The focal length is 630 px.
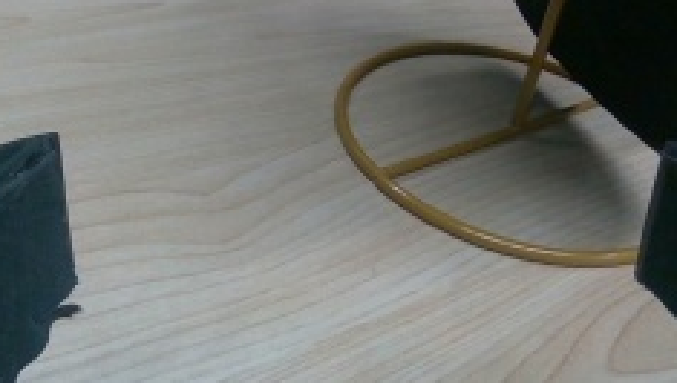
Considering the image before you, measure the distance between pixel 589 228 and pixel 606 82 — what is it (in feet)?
0.188

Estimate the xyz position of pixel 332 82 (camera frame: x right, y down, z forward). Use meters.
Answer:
(-0.003, -0.054, 0.304)

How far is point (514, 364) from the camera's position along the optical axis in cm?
19.4

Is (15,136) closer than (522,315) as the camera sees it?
No

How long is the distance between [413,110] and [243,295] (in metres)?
0.135

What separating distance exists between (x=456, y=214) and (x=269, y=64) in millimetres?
127

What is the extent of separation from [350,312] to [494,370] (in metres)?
0.045

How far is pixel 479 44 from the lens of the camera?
0.346 metres

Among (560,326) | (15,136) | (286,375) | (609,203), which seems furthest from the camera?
(609,203)

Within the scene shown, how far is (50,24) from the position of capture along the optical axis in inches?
12.29

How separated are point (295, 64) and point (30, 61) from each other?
0.127 meters

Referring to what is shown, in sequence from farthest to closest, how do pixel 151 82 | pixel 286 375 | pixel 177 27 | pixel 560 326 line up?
pixel 177 27 → pixel 151 82 → pixel 560 326 → pixel 286 375

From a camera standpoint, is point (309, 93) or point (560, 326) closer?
point (560, 326)

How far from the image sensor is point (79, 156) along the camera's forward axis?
0.236 metres

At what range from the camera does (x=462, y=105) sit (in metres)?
0.304

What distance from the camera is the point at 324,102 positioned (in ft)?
0.951

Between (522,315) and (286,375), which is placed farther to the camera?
(522,315)

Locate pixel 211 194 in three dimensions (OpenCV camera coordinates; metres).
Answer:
(-0.047, 0.001, 0.231)

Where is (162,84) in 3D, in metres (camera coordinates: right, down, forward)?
(-0.082, -0.049, 0.283)

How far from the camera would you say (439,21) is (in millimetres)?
376

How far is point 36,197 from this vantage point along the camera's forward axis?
79 millimetres

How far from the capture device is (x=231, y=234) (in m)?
0.217

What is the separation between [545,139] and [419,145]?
0.062m
